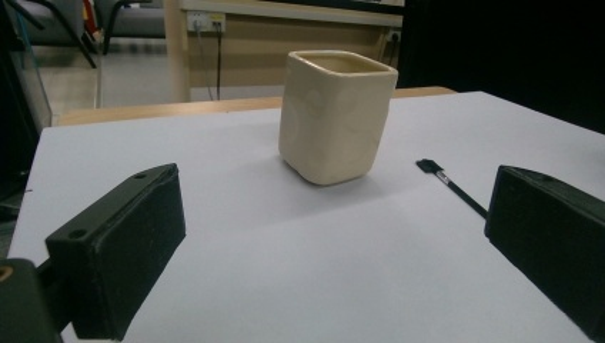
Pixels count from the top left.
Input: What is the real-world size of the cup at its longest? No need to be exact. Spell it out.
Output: Five inches
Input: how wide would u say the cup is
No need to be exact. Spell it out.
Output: Four inches
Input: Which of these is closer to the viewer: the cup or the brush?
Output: The cup
